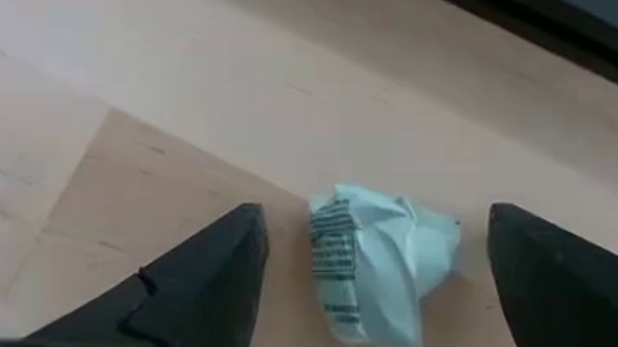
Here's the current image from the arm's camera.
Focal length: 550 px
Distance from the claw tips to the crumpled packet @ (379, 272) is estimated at 0.028 m.
